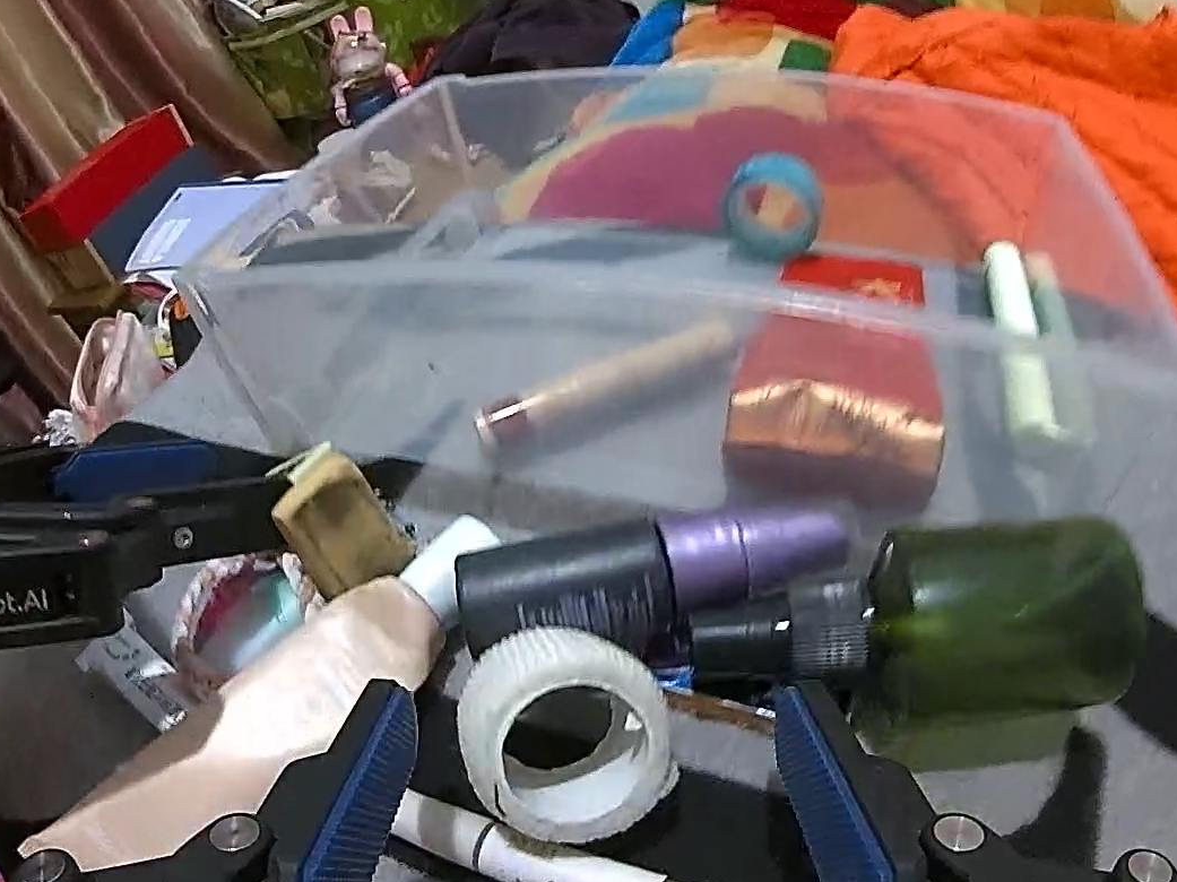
<question>Rotate the picture so its right edge becomes the top. Is the tape roll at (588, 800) now above or below the green bottle at (1028, 616)?</question>
<answer>below</answer>
<question>In a horizontally flipped copy of this image, which side of the tape roll would the green bottle at (1028, 616) be on, right or left?</question>
<answer>left</answer>
<question>If pixels are streamed from the bottom row upward, does the green bottle at (1028, 616) arrive after the tape roll?</question>
<answer>yes</answer>
